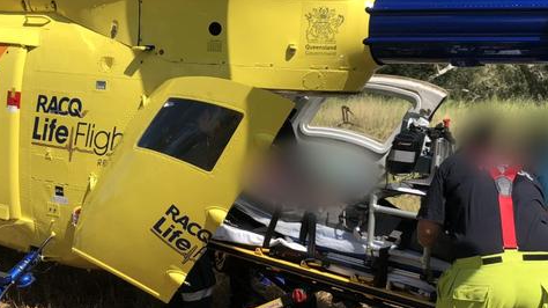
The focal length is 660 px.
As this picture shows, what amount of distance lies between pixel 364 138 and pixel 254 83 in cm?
177

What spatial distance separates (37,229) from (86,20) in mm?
1618

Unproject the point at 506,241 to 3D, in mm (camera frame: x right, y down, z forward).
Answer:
(1132, 424, 3235)

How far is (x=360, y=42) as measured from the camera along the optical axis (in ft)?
13.3

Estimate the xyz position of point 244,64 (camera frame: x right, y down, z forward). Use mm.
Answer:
(-195, -592, 4352)

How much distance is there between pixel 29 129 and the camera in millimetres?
4919

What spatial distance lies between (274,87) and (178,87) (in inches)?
24.7

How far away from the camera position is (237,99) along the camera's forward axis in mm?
4085

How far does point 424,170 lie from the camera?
172 inches

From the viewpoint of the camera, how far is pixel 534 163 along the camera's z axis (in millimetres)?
3625

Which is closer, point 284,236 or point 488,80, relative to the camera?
point 284,236

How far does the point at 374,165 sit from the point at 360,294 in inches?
55.6

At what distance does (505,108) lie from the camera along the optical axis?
4.09m

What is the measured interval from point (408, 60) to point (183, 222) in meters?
1.70

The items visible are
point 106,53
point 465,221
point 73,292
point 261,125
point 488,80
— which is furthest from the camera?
point 488,80

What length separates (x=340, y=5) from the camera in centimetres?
411

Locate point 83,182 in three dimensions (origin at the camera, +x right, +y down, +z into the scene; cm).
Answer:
(-135, 20, 466)

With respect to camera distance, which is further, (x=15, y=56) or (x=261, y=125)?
(x=15, y=56)

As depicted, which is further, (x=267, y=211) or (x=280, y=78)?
(x=267, y=211)

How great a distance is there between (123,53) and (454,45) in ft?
7.58

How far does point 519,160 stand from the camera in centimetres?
349

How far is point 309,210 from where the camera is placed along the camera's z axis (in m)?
4.47

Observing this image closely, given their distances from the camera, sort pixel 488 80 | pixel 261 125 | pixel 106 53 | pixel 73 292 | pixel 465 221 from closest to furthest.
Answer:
pixel 465 221
pixel 261 125
pixel 106 53
pixel 73 292
pixel 488 80
